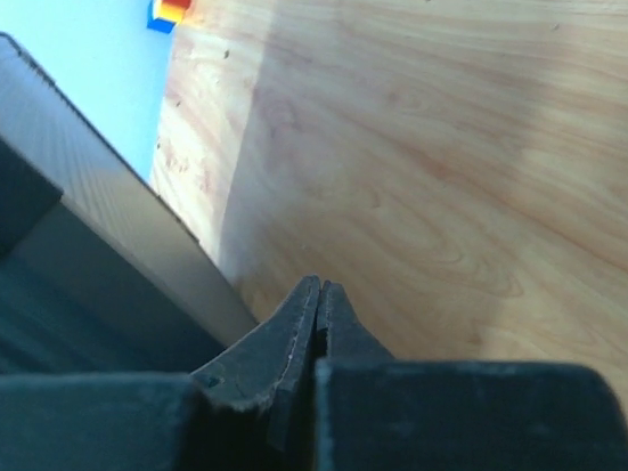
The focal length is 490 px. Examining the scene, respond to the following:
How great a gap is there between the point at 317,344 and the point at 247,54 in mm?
380

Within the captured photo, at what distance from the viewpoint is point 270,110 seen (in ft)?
1.22

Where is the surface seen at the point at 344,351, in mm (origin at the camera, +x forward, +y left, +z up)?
(87, -6, -21)

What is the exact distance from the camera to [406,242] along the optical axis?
22.5 centimetres

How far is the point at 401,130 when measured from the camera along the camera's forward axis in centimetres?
23.3

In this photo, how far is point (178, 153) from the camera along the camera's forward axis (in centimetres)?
61.8

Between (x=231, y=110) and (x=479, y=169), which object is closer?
(x=479, y=169)

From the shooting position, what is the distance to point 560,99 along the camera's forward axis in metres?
0.16

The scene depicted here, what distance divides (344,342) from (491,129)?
0.417 feet

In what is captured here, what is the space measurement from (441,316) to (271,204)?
186 mm

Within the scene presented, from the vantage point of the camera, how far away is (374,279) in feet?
0.80

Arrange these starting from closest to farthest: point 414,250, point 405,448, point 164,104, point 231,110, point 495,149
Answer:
point 405,448
point 495,149
point 414,250
point 231,110
point 164,104

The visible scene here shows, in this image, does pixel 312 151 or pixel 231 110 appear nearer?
pixel 312 151

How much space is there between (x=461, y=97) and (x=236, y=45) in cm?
31.1

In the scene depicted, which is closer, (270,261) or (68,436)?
(68,436)

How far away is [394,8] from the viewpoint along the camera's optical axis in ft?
0.80

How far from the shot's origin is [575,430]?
0.03 meters

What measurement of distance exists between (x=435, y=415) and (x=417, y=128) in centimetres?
20.5

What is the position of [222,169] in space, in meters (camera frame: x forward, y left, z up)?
(0.461, 0.084, 0.062)

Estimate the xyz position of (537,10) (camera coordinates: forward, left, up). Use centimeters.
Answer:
(16.9, -8.0, 8.1)

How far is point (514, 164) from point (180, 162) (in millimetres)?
498

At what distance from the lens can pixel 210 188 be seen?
1.623 feet

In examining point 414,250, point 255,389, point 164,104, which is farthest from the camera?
point 164,104
